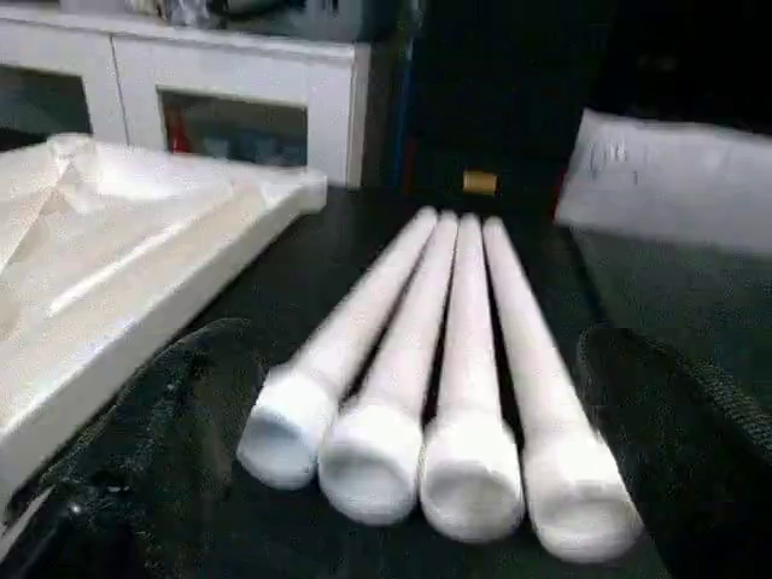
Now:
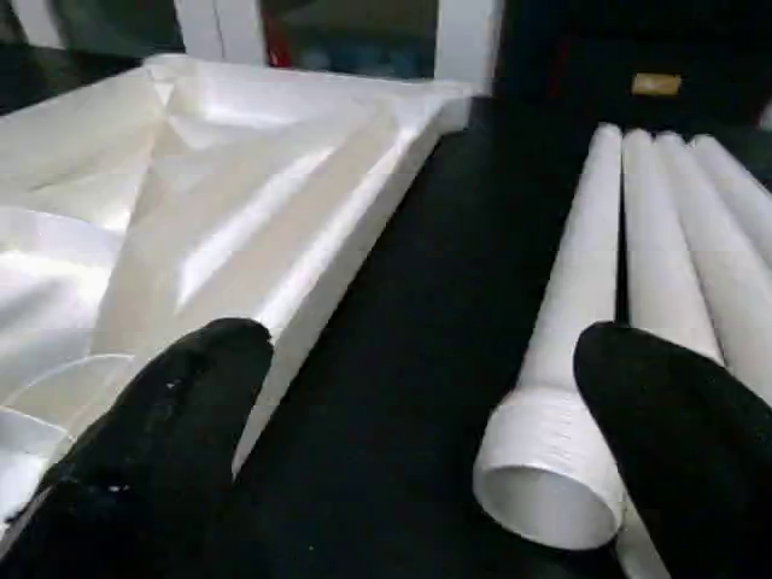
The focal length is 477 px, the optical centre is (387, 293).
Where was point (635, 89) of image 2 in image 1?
[466, 185]
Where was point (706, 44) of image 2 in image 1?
[511, 155]
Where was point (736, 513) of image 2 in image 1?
on the gripper
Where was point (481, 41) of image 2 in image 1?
[344, 142]
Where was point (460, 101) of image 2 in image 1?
[319, 187]
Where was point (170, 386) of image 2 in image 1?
on the gripper
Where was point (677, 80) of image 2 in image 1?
[495, 180]
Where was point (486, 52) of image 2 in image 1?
[348, 150]
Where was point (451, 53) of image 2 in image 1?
[321, 149]
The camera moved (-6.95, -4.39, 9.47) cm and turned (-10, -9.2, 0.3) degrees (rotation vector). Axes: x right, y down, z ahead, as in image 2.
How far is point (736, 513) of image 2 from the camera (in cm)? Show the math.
Same point in image 1: it moves with the camera, so can't triangulate
Depth by eye: about 6.1 cm
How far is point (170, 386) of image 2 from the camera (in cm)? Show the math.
Same point in image 1: it moves with the camera, so can't triangulate
Depth by eye: about 7.0 cm
